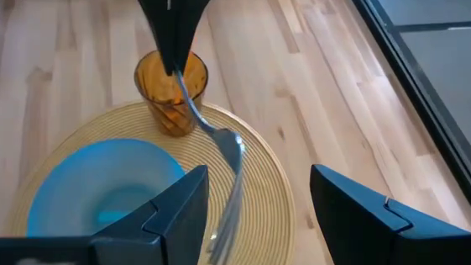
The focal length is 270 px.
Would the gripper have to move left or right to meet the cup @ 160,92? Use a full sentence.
Relative to the end effector, the cup @ 160,92 falls on the left.

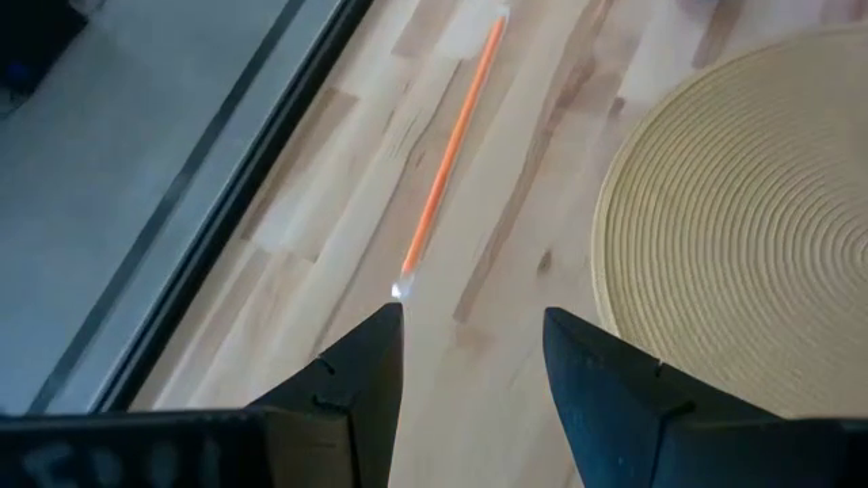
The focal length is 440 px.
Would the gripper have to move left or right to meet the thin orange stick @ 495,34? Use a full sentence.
Relative to the end effector, the thin orange stick @ 495,34 falls on the right.

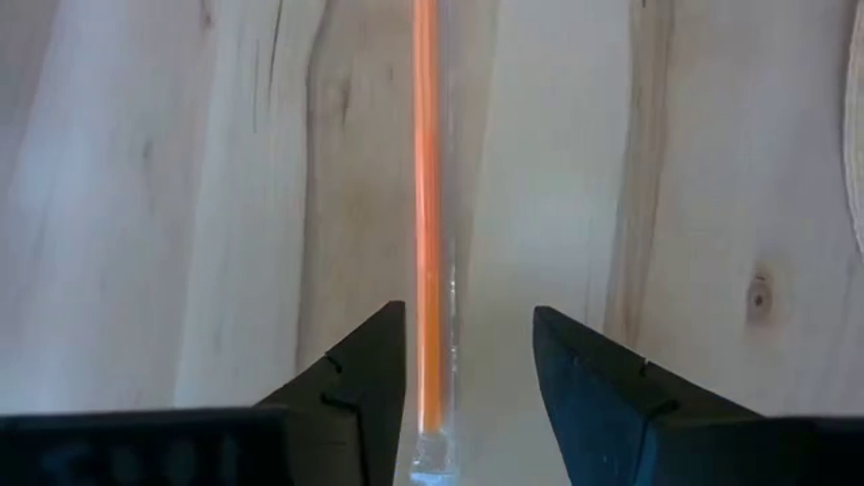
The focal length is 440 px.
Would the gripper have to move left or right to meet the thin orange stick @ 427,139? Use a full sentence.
Relative to the end effector, the thin orange stick @ 427,139 falls on the left.

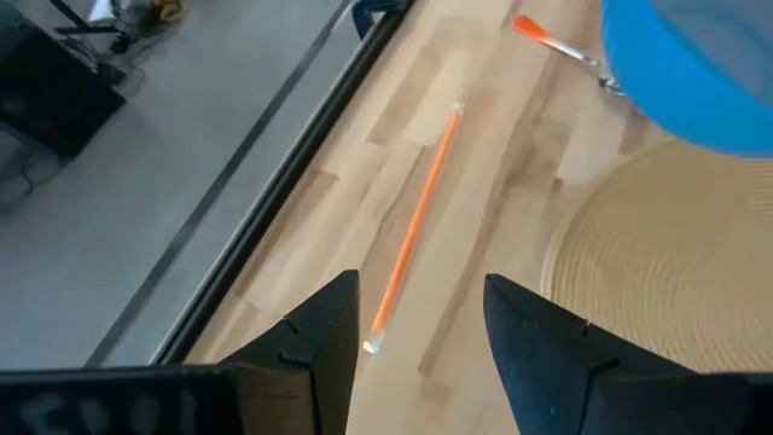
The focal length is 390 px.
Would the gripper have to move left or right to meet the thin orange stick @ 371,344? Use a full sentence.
Relative to the end effector, the thin orange stick @ 371,344 falls on the left.

